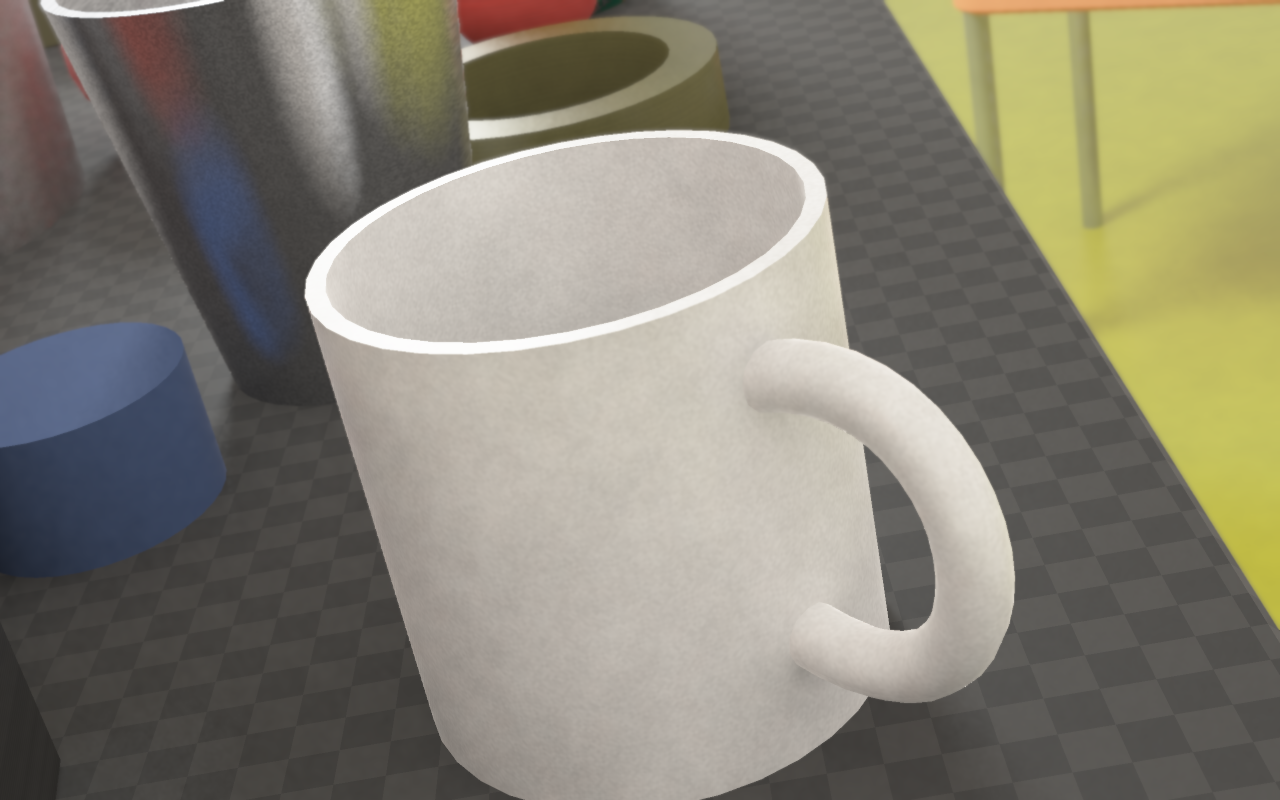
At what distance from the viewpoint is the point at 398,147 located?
1.219 ft

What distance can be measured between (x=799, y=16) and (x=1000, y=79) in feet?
8.125

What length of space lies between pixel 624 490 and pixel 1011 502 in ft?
0.344

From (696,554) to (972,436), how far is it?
0.111m

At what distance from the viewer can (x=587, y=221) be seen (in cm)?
29.2

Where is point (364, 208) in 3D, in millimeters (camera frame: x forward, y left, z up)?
(373, 59, 41)

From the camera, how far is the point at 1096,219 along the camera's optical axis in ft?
7.773

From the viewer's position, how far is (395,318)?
279mm

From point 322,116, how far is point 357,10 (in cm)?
2.3

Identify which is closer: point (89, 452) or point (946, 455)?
point (946, 455)

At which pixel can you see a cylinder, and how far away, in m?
[100,448], 0.341 m

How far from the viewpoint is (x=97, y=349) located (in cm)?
37.1

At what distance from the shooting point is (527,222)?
290mm

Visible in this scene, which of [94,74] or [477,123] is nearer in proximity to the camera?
[94,74]

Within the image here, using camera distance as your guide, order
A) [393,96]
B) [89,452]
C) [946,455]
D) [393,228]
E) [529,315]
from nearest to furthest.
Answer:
[946,455] → [393,228] → [529,315] → [89,452] → [393,96]

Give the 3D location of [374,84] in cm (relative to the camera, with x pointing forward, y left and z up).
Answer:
(36.1, 5.5, 6.6)

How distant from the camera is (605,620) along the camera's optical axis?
0.787ft

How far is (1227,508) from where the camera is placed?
1.739m
